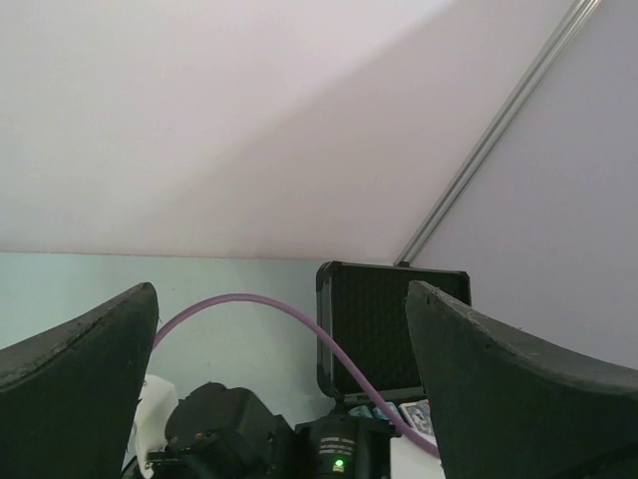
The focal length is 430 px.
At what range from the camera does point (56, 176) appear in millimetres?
609

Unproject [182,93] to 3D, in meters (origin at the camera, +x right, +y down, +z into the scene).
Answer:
(-0.200, -0.214, 0.612)

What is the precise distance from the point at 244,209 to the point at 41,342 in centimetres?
73.6

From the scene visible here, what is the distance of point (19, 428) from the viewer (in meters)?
0.07

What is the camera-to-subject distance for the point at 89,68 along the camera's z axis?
1.759 feet

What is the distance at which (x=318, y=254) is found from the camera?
1.00 meters

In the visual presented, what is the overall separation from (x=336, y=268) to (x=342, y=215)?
0.927ft

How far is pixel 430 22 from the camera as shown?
0.71m

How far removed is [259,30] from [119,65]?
19.9 centimetres

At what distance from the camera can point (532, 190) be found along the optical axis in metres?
0.91

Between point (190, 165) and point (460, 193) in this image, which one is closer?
point (190, 165)

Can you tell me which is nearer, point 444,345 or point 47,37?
point 444,345

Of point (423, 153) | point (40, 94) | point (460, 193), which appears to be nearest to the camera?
point (40, 94)

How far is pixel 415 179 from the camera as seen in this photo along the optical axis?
969 millimetres

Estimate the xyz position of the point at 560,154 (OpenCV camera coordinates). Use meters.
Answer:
(0.468, -0.166, 0.868)

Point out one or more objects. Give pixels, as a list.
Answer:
- purple cable (260, 299)

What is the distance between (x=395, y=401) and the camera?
0.69 m

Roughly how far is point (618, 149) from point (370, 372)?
587mm
